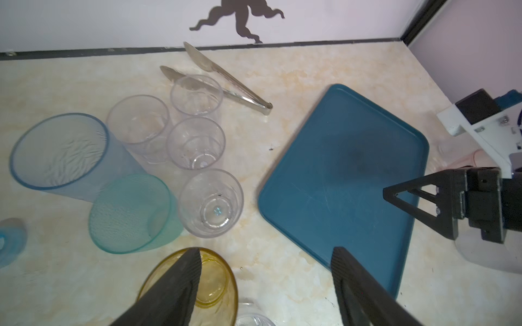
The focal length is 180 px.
Question: Which side, right or left, should the arm veer to deliberately nudge the dark teal tray at (356, 151)?
Answer: right

Question: If each half of the frame held a separate inventory, which half's inventory, right or left, would contain the frosted tumbler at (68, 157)?
Answer: left

Question: Would a small leftward shift of the gripper, as seen by the wrist camera, take it toward or away from the frosted tumbler?
Answer: toward

